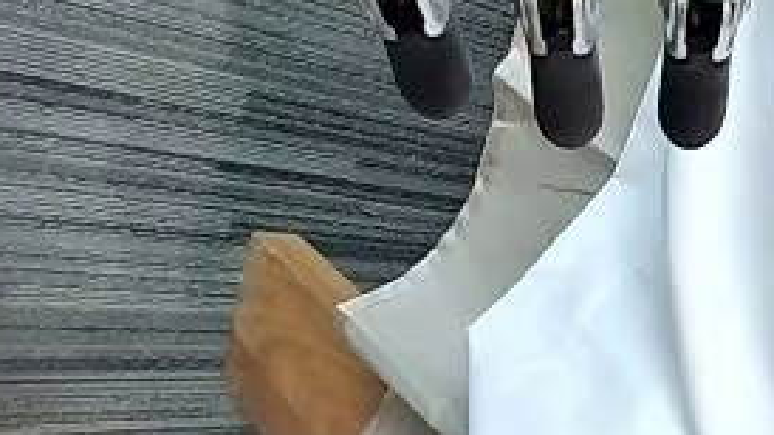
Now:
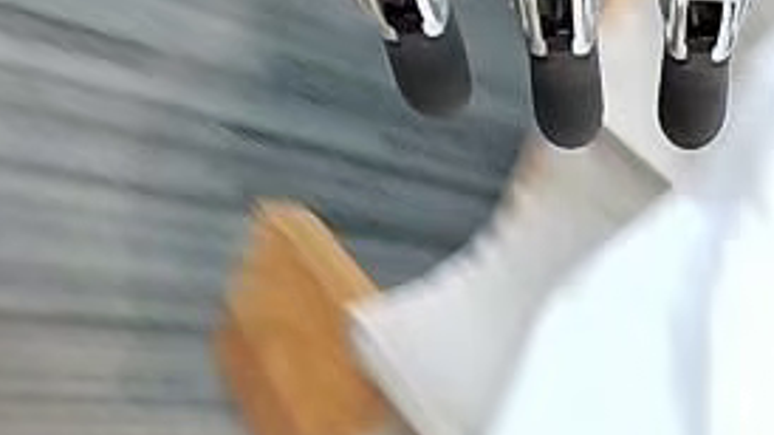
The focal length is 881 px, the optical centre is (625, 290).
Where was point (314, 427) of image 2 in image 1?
[325, 429]
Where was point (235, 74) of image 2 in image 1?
[215, 115]
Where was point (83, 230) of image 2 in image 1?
[93, 274]
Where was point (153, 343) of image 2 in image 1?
[171, 375]
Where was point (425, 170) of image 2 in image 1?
[406, 185]
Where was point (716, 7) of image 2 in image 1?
on the gripper
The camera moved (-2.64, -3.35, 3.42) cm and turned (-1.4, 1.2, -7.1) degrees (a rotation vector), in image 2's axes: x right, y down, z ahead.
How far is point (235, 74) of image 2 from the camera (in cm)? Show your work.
Same point in image 1: (215, 115)
Lens distortion: small
Corrected for the turn = (215, 115) rotated by (1.4, -1.2, 7.1) degrees = (216, 39)
Disparity in y = 39 - 74 = -35 px
Pixels from centre = 39 - 290 = -251 px
Depth = (focal length * move down - pixels from centre * move ahead) / disparity = (881 * (-3.35) - (-251) * 3.42) / (-35) = (-2951.35 - (-858.42)) / (-35) = -2092.93 / (-35) = 59.8 cm
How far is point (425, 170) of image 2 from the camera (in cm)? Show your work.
Same point in image 1: (406, 185)
Lens distortion: small
Corrected for the turn = (406, 185) rotated by (1.4, -1.2, 7.1) degrees = (402, 135)
Disparity in y = 135 - 170 = -35 px
Pixels from centre = 135 - 290 = -155 px
Depth = (focal length * move down - pixels from centre * move ahead) / disparity = (881 * (-3.35) - (-155) * 3.42) / (-35) = (-2951.35 - (-530.1)) / (-35) = -2421.25 / (-35) = 69.2 cm
